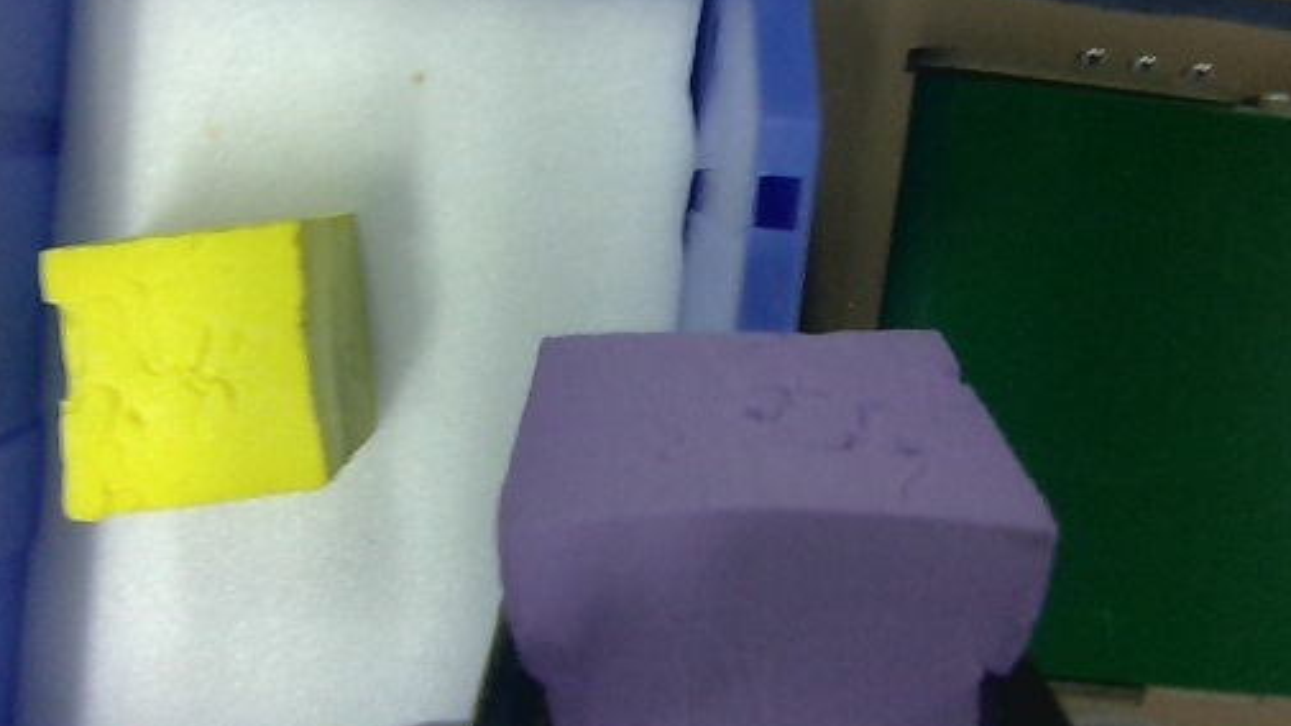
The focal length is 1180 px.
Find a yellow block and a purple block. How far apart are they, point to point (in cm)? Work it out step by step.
Yellow block: at (216, 346), depth ≈ 26.3 cm
Purple block: at (778, 540), depth ≈ 12.5 cm
Gap across the image ≈ 11.1 cm
Depth gap = 26.3 − 12.5 = 13.8 cm
Straight-line distance = √(gap across the image² + depth gap²) = √(11.1² + 13.8²) = 17.7 cm
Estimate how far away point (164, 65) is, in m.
0.316
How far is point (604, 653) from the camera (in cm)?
12.9
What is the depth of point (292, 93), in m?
0.319
